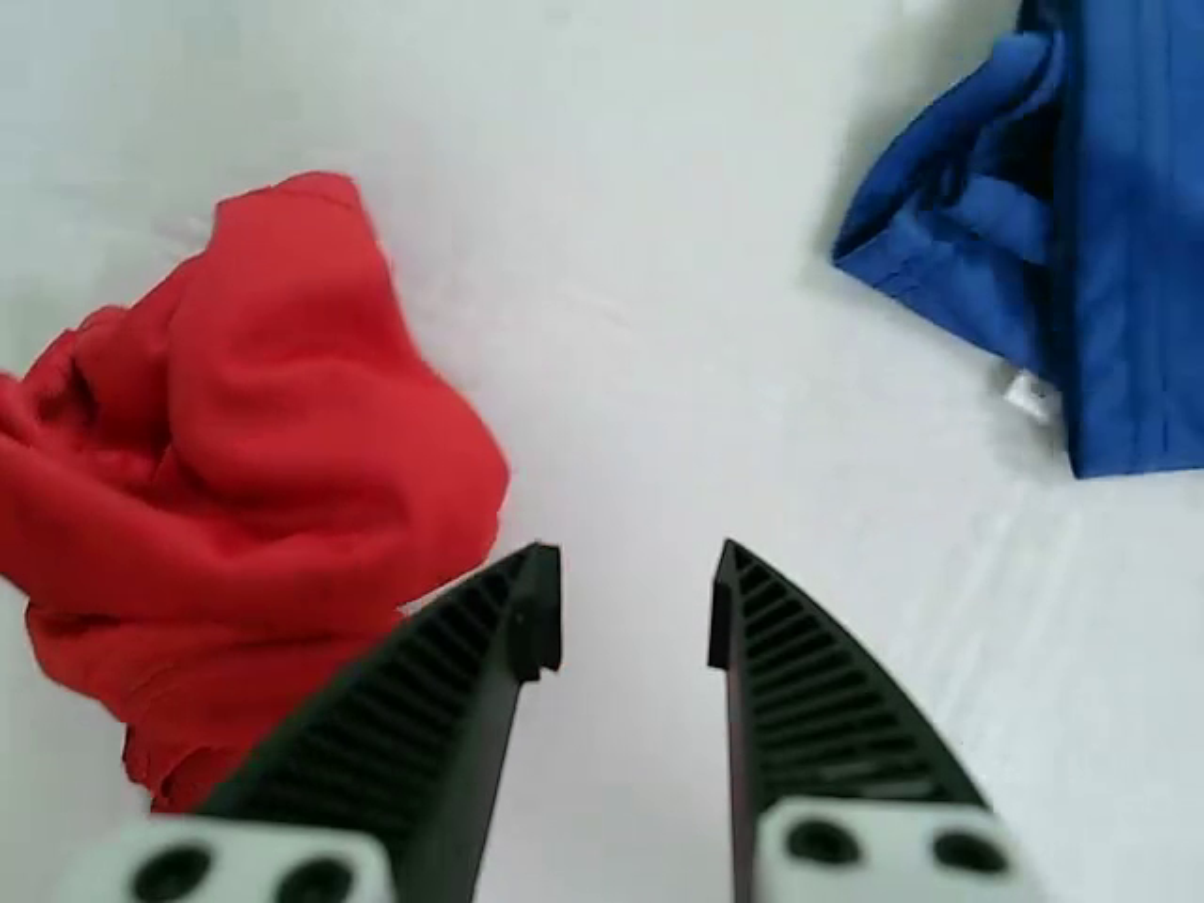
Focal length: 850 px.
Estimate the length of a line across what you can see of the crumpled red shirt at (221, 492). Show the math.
Actual span ~ 14.5 cm
Opposite edges: (30, 641), (414, 344)
Span in the image = sqrt((414 - 30)**2 + (641 - 344)**2) = 485 px
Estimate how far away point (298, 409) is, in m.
0.217
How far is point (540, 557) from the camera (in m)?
0.132
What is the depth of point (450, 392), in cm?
24.6
